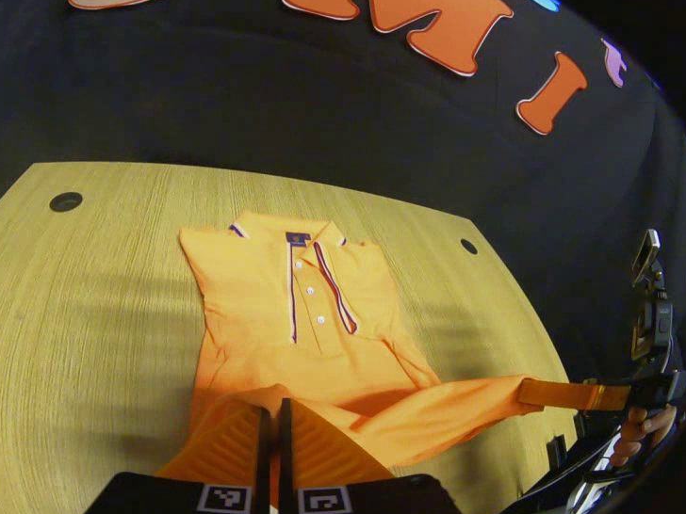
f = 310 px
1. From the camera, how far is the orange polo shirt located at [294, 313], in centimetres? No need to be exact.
I'd estimate 34 cm.
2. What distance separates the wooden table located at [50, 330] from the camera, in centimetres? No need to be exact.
About 19 cm.
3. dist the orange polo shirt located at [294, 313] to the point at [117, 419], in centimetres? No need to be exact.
Roughly 23 cm in a straight line.
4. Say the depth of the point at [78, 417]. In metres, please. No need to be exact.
It's about 0.15 m away.
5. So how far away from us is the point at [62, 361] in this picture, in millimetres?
About 174 mm from the camera.
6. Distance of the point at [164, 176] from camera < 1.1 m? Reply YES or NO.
YES
